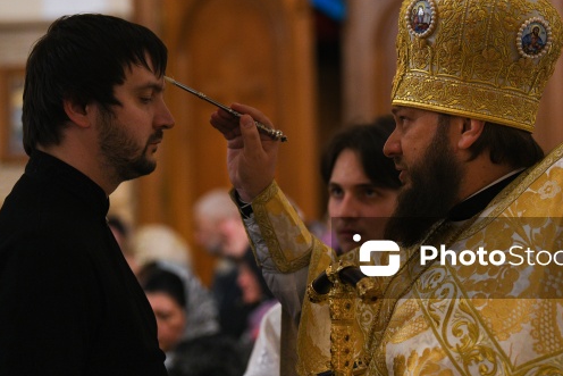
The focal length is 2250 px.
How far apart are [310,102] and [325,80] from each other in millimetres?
7715

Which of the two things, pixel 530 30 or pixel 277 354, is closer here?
pixel 530 30

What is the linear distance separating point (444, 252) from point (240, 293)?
7.67 m

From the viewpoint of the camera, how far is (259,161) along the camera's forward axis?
6083 mm

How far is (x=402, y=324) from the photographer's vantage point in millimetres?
5351

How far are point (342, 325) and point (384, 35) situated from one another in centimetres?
1177

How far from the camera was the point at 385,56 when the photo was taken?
1687 cm

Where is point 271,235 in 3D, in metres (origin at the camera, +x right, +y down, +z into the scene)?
(-0.03, 0.13, 6.24)

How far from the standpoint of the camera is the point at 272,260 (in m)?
6.28

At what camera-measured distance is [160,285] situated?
9911 millimetres

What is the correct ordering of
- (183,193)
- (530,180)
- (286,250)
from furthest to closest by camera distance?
1. (183,193)
2. (286,250)
3. (530,180)

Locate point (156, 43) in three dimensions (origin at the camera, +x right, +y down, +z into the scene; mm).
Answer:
(-288, -331, 5171)

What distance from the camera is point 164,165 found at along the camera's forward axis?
16088mm

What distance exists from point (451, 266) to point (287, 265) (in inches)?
38.5

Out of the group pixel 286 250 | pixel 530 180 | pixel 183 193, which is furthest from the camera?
pixel 183 193

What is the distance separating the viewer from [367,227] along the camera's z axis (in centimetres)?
671

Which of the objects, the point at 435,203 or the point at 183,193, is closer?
the point at 435,203

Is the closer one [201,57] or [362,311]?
[362,311]

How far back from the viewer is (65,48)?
16.3ft

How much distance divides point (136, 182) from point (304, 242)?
988 centimetres

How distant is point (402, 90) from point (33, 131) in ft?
3.48

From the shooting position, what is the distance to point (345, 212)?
264 inches

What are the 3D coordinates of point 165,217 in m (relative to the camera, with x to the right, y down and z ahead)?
(-0.83, 0.21, 16.08)
